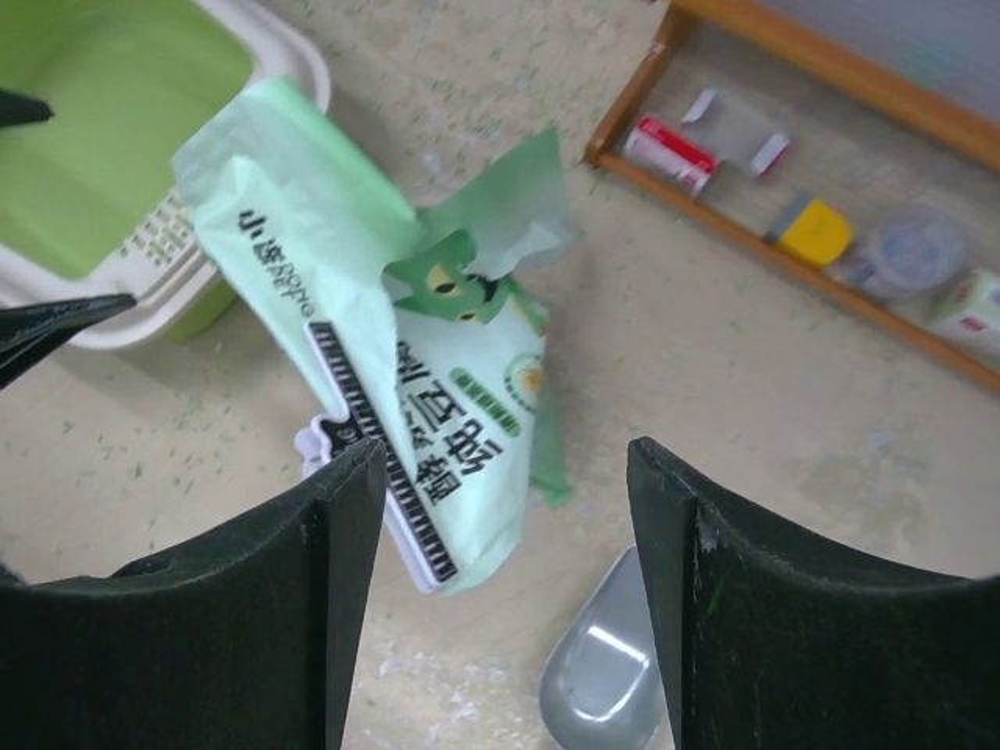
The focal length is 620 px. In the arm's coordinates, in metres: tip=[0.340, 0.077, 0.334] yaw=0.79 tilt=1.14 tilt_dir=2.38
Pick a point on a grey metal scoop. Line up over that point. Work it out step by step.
Grey metal scoop: pixel (602, 702)
Going straight down, the gripper lands at: (529, 498)
Error right in the picture ≈ 0.047 m
Error up in the picture ≈ -0.135 m
Picture right, in the arm's axes = (cos(yaw), sin(yaw)) = (cos(0.79), sin(0.79)) = (0.704, 0.710)
Picture up, in the arm's axes = (-sin(yaw), cos(yaw)) = (-0.710, 0.704)
Move = error right × picture right + error up × picture up = 0.047 × (0.704, 0.710) + (-0.135) × (-0.710, 0.704) = (0.129, -0.062) m
Target = tip + move = (0.340, 0.077) + (0.129, -0.062) = (0.469, 0.015) m
Distance to move = √(0.129² + (-0.062)²) = 0.143 m
Lined up before the move (within 0.02 m)? 0.143 ≥ 0.02, so no
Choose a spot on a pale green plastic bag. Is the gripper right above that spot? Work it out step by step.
Pale green plastic bag: pixel (303, 225)
Going straight down, the gripper lands at: (529, 498)
Error right in the picture ≈ -0.117 m
Error up in the picture ≈ 0.141 m
Picture right, in the arm's axes = (cos(yaw), sin(yaw)) = (cos(0.79), sin(0.79)) = (0.704, 0.710)
Picture up, in the arm's axes = (-sin(yaw), cos(yaw)) = (-0.710, 0.704)
Move = error right × picture right + error up × picture up = -0.117 × (0.704, 0.710) + 0.141 × (-0.710, 0.704) = (-0.182, 0.016) m
Target = tip + move = (0.340, 0.077) + (-0.182, 0.016) = (0.158, 0.093) m
Distance to move = √((-0.182)² + 0.016²) = 0.183 m
Lined up (within 0.02 m)? 0.183 ≥ 0.02, so no
